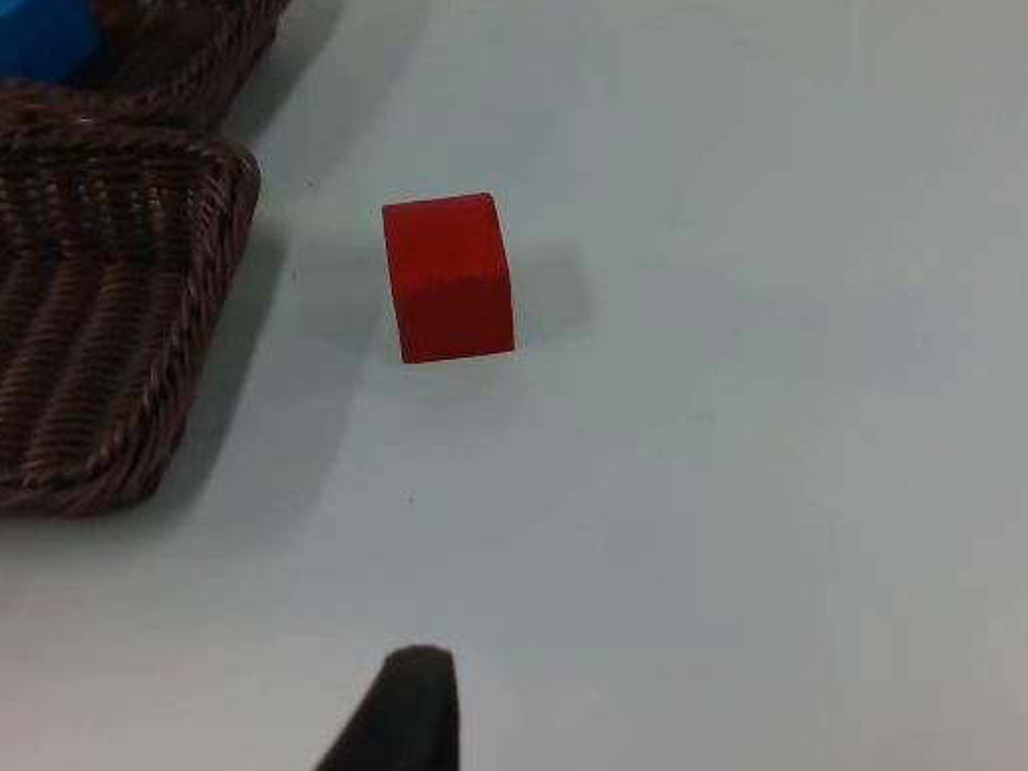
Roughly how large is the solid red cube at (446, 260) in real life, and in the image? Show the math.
Actual size ≈ 6.6 cm
Endpoints: (439, 201), (459, 356)
Size in the image = √((459 - 439)² + (356 - 201)²) = 156 px
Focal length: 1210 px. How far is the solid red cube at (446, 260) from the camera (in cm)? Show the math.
Distance from the camera = focal length × actual size / size in the image = 1210 × 6.6 / 156 = 51.2 cm
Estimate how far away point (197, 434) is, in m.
0.498
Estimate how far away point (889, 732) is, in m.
0.401
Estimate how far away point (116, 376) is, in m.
0.504
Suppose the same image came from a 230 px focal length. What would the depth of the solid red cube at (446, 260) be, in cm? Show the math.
Distance from the camera = focal length × actual size / size in the image = 230 × 6.6 / 156 = 9.7 cm
